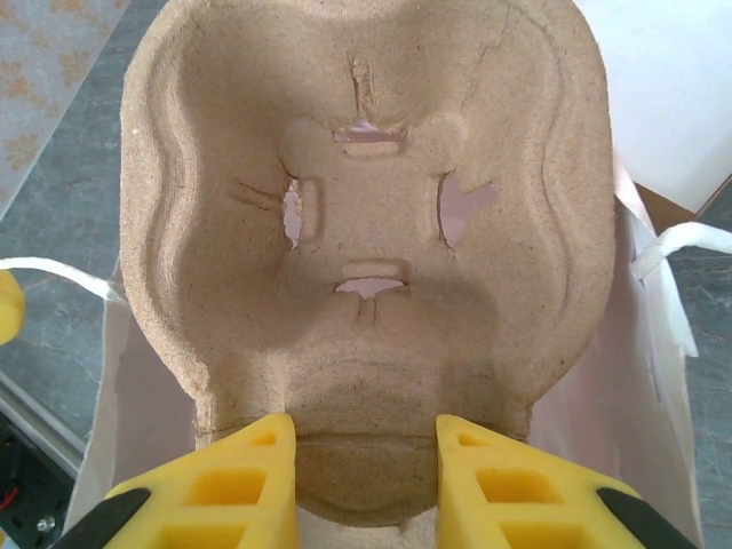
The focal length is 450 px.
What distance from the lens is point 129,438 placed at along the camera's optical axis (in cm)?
22.4

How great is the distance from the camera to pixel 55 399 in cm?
45.6

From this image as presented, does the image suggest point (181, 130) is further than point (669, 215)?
No

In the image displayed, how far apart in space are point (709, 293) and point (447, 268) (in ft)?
0.905

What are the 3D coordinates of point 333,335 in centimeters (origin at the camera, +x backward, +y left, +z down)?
(-9.8, 0.8, 1.4)

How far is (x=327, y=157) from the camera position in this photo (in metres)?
0.132

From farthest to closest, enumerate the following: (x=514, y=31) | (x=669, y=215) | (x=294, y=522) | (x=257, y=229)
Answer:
(x=669, y=215)
(x=257, y=229)
(x=514, y=31)
(x=294, y=522)

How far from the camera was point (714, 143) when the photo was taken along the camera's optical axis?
309 millimetres

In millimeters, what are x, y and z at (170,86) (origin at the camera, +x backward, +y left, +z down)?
(-100, 45, -42)

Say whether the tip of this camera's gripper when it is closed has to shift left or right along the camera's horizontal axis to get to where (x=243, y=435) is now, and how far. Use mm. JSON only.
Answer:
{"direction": "left", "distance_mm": 24}

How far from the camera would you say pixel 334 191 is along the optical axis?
5.15 inches

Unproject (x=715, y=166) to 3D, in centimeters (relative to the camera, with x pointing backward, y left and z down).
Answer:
(-30.5, -23.8, -7.2)

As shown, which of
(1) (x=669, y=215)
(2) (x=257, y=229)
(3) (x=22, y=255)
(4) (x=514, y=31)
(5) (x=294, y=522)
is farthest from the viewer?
(3) (x=22, y=255)

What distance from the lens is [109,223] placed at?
1.644 feet

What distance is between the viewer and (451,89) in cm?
11.8

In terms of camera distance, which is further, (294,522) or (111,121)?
(111,121)

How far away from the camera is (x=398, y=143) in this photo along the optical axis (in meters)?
0.131

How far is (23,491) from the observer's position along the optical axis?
426mm

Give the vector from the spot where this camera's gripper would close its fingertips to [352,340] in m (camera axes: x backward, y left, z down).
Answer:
(-0.001, 0.004, -0.021)

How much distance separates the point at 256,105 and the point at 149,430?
18.4 cm

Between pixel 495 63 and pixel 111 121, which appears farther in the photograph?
pixel 111 121

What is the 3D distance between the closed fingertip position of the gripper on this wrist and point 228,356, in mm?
36

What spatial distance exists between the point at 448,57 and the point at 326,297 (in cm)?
6.9

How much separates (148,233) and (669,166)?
346 mm

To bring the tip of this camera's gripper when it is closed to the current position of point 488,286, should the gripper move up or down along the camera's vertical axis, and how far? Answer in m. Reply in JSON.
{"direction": "up", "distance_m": 0.031}

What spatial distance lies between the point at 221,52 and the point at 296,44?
18 mm

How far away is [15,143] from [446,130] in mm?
730
